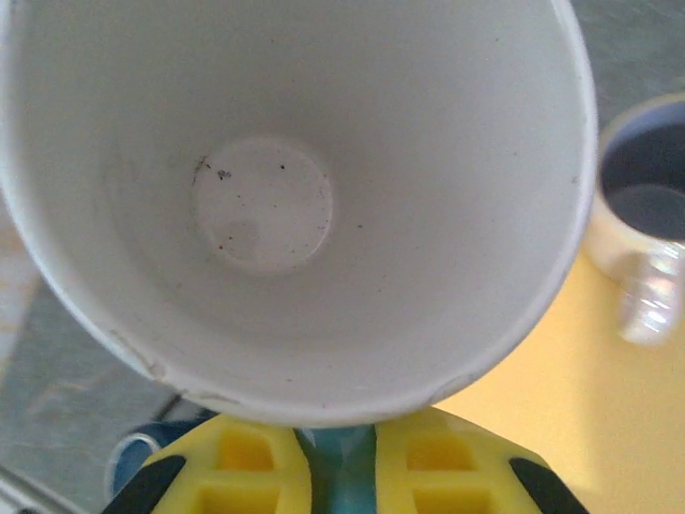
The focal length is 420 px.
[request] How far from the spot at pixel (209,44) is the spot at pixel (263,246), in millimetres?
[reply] Roughly 60 mm
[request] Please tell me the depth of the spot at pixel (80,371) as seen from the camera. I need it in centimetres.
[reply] Roughly 56.0 cm
